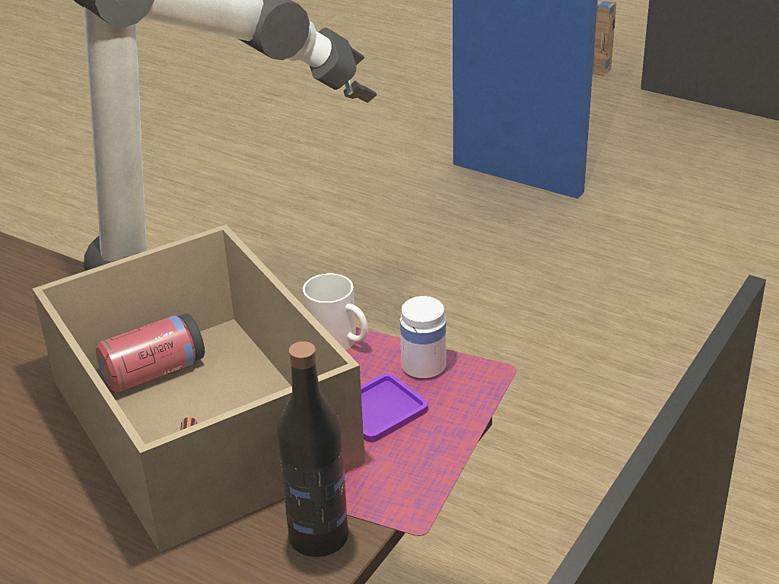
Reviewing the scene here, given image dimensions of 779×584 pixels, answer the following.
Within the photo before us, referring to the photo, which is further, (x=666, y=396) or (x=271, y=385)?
(x=666, y=396)

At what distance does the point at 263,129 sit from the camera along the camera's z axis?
410.8 cm

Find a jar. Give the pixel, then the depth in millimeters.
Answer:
[150,352], 1822 millimeters

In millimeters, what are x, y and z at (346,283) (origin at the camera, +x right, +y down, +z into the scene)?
(-65, -13, 1910)

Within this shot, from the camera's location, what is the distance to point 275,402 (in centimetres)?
157.4

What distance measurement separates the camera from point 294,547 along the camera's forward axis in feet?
5.23

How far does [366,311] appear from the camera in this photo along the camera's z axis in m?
3.29

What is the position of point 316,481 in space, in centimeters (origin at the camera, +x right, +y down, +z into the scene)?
(-8.7, 22.6, 150.9)

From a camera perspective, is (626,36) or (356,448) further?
(626,36)

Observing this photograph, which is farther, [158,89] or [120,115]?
[158,89]

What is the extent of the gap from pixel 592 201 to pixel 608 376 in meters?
0.80

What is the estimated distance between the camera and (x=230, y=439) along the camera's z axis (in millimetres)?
1563

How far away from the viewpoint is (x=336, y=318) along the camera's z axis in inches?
73.86

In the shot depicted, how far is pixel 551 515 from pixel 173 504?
1.29m

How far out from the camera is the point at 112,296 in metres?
1.84

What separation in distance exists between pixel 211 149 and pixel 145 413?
2.30m

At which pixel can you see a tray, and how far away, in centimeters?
(389, 406), 180.6 centimeters

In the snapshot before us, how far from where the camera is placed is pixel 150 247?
3564 mm

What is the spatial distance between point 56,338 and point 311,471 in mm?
460
